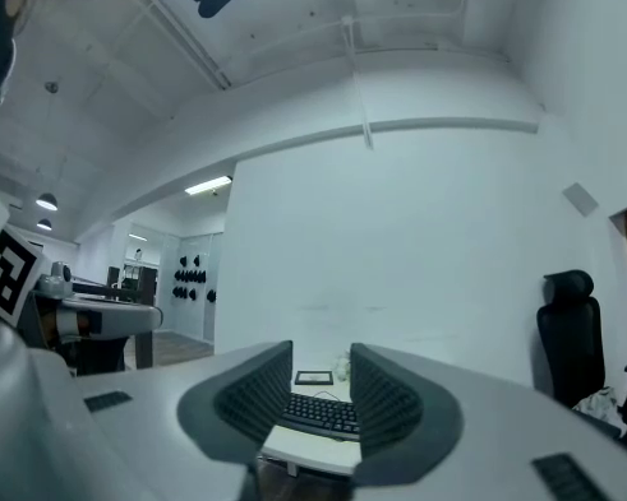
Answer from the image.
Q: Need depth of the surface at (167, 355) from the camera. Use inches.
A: Around 97in.
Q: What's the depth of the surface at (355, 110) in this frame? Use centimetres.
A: 112cm from the camera.
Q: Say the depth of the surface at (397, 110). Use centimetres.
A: 102cm from the camera.
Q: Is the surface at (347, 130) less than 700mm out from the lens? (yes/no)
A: no
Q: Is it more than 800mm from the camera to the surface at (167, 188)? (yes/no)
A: yes
